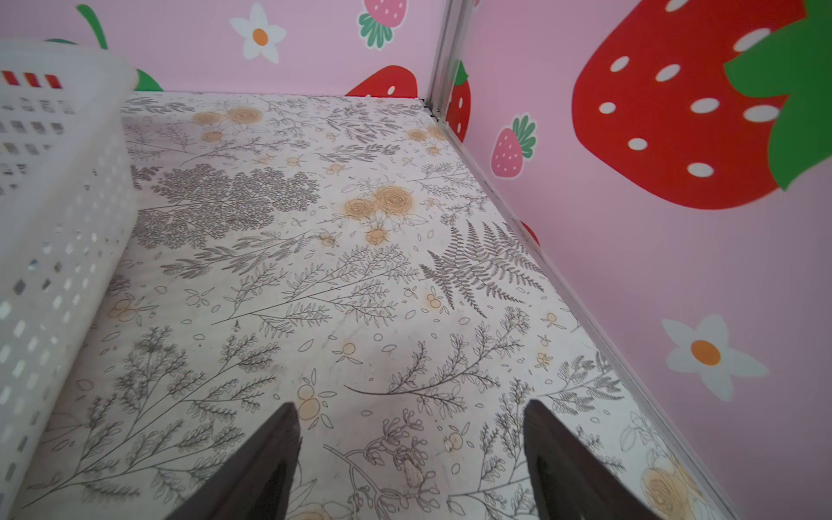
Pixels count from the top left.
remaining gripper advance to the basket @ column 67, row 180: 0.077 m
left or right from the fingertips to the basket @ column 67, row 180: left
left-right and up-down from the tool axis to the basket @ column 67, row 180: left 0.160 m, then up 0.055 m
